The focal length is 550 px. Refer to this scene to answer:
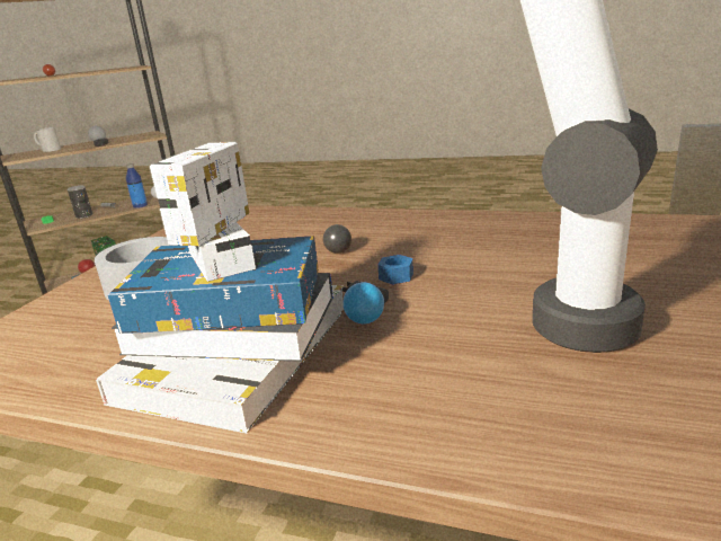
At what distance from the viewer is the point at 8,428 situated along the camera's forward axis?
19.49 inches

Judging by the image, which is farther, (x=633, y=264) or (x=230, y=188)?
(x=633, y=264)

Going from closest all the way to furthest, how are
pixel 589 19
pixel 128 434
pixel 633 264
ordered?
pixel 589 19 < pixel 128 434 < pixel 633 264

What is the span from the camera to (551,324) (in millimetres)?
503

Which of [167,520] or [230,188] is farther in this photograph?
[167,520]

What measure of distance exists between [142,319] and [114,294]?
0.031 m

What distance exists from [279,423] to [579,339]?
0.270m

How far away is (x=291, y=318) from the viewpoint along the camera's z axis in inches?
18.40

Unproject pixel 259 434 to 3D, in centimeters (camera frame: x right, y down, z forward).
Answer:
(-7.9, 12.8, 43.1)

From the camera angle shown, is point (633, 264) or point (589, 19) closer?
point (589, 19)

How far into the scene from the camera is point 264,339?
469 millimetres

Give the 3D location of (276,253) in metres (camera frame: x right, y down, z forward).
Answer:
(-0.079, -0.016, 0.518)

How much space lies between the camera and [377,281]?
66.9cm

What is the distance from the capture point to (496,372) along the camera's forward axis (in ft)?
1.572

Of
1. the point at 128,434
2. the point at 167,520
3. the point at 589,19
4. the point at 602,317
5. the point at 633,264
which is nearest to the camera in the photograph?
the point at 589,19

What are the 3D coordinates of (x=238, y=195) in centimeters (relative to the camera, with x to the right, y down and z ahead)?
(-11.2, -6.9, 50.6)

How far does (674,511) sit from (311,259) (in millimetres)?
341

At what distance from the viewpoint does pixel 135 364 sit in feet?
1.599

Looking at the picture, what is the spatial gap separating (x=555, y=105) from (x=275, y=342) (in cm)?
30.3

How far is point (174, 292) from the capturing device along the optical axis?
1.512ft

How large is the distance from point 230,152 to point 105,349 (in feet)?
0.826

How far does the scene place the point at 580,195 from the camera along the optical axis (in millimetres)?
449

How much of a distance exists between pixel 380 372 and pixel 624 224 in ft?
0.802
